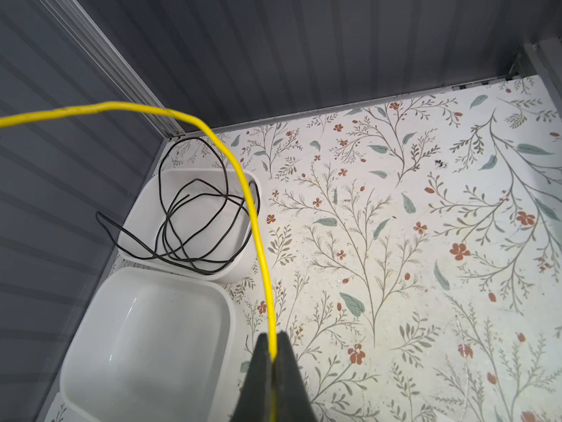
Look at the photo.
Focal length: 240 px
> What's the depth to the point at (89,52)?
~45.6cm
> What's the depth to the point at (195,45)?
~44.5cm
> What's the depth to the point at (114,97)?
~50.6cm
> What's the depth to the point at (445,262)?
~28.4cm
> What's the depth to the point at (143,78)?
~52.6cm
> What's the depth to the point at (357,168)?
~37.9cm
